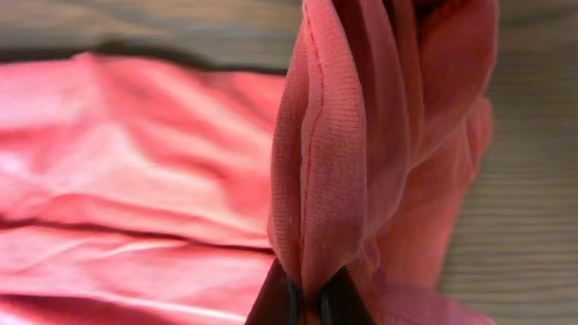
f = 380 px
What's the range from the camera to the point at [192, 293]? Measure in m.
Approx. 0.194 meters
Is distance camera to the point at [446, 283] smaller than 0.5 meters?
Yes
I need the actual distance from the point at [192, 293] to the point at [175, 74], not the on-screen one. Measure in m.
Approx. 0.110 meters
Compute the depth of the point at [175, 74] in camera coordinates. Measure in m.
Approx. 0.192 meters
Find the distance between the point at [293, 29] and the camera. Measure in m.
Approx. 0.191 meters
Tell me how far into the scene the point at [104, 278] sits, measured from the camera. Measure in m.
Approx. 0.196 meters
